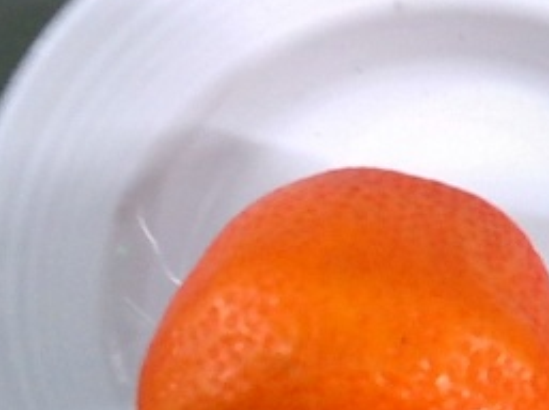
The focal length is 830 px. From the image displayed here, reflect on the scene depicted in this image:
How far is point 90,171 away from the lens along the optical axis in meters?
0.189

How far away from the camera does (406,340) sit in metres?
0.110

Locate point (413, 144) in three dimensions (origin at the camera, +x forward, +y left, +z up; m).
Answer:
(0.198, -0.034, 0.015)

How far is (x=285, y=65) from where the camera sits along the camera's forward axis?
0.596ft

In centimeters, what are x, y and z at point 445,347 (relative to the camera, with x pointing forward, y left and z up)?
(11.0, -2.3, -1.9)

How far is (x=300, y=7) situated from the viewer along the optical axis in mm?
171

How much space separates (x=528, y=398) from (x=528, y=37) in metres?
0.092

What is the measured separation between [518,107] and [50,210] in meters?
0.107

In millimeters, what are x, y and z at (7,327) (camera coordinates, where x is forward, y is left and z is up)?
(204, 59, -28)

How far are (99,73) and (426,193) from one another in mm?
76

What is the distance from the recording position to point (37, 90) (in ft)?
0.587

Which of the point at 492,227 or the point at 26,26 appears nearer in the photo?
the point at 492,227

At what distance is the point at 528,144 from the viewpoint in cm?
19.3

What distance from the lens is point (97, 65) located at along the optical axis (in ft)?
0.580

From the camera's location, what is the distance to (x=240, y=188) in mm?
201

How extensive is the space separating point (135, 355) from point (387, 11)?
0.104m

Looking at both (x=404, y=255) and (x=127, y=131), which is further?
(x=127, y=131)

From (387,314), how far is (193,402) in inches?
1.12

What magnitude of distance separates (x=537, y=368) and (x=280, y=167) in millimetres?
99

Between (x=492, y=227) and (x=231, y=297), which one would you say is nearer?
(x=231, y=297)

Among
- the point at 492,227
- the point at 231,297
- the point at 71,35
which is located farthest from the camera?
the point at 71,35

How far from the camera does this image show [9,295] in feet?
0.657

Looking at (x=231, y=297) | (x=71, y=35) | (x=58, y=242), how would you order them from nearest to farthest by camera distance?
(x=231, y=297) < (x=71, y=35) < (x=58, y=242)
